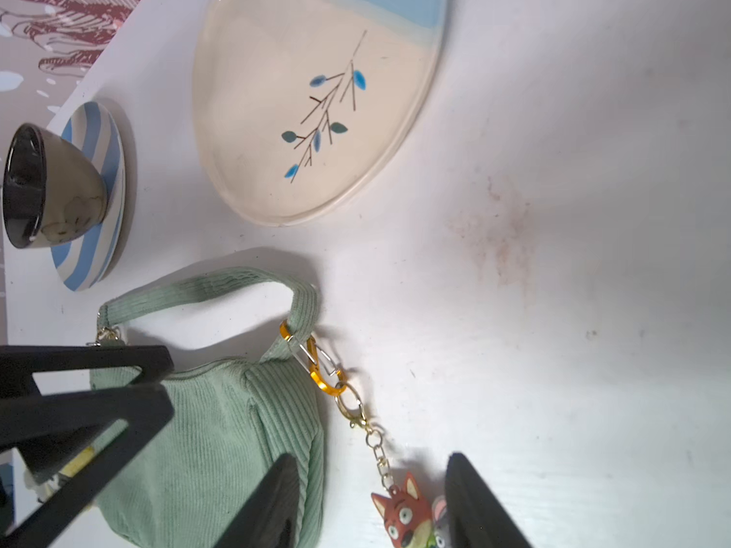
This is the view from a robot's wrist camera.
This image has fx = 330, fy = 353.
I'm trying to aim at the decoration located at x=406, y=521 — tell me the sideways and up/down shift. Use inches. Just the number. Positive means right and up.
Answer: [0.7, -3.1]
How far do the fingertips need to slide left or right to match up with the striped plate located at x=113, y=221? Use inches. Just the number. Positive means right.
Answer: -10.8
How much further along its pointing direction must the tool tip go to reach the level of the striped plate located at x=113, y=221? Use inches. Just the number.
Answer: 10.7
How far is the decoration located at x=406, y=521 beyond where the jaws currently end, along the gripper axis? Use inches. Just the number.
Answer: 1.2
